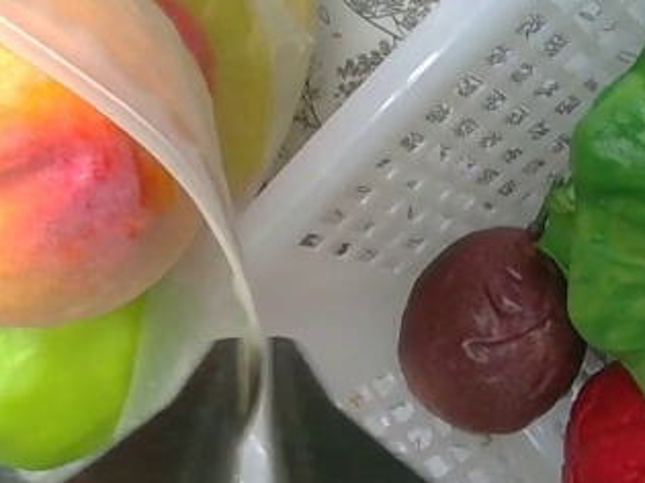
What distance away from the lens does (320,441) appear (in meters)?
0.09

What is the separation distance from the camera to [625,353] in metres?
0.20

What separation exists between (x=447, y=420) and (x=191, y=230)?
13.7cm

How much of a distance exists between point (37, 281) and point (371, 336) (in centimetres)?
15.1

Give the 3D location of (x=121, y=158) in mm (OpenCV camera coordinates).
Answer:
(-34, -14, 134)

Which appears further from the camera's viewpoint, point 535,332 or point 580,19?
point 535,332

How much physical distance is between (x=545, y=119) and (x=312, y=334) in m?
0.10

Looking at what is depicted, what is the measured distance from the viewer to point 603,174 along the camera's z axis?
0.628 feet

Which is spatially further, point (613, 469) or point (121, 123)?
point (613, 469)

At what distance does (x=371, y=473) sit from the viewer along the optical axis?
0.08 meters

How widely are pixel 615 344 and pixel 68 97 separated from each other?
5.71 inches

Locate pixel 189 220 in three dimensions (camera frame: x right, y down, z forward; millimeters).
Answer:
(-26, -4, 155)

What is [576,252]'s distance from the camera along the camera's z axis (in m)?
0.21

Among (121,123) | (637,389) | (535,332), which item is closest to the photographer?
(121,123)

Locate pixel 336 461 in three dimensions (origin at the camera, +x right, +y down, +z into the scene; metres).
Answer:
(0.001, 0.024, 0.087)

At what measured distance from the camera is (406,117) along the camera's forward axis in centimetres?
20.9

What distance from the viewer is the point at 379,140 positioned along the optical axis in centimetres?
21.1

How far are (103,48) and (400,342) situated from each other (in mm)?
163

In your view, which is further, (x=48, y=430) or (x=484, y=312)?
(x=484, y=312)

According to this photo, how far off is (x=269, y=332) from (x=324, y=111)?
12.6cm

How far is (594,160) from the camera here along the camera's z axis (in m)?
0.19

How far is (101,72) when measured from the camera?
12.9cm

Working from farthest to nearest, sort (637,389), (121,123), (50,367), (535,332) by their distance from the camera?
(535,332), (637,389), (50,367), (121,123)
